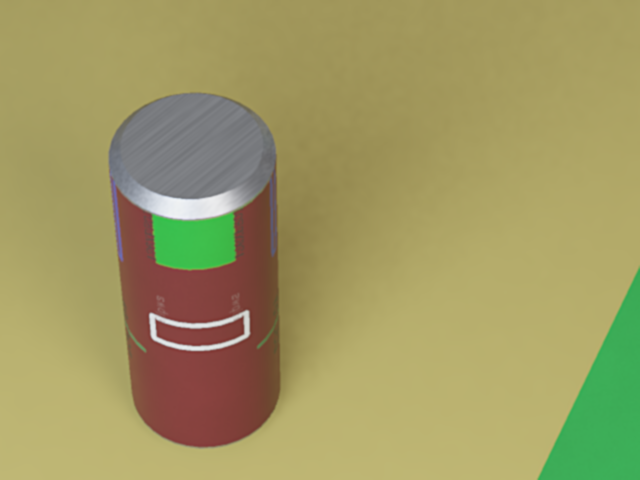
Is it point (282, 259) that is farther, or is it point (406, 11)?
point (406, 11)

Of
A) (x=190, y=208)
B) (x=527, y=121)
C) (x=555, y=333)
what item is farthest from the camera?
(x=527, y=121)

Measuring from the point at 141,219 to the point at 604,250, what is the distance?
0.223m

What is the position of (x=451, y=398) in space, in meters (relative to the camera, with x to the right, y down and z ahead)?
(0.047, 0.057, 0.848)

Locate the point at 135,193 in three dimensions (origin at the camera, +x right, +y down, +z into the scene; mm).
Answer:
(-57, -14, 735)

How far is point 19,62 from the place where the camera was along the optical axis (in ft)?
3.122

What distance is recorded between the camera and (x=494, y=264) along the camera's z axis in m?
0.886

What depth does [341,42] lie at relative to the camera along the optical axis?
95.9 centimetres

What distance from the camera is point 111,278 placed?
882mm

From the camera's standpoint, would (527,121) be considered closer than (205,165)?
No

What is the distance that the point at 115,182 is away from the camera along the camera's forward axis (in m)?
0.740

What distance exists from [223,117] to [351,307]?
14.3cm

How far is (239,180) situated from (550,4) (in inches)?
10.91

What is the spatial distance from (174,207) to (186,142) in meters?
0.025

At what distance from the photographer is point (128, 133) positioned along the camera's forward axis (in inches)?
29.45

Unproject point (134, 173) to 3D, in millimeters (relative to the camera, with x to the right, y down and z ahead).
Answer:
(-58, -21, 737)

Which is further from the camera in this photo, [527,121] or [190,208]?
[527,121]

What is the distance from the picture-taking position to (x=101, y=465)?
82.9cm

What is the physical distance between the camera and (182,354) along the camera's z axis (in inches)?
30.96

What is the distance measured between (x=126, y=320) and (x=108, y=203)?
0.374 feet

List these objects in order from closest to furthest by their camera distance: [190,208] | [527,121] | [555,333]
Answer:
1. [190,208]
2. [555,333]
3. [527,121]

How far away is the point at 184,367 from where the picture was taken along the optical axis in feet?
2.598

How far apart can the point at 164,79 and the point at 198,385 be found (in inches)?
7.34
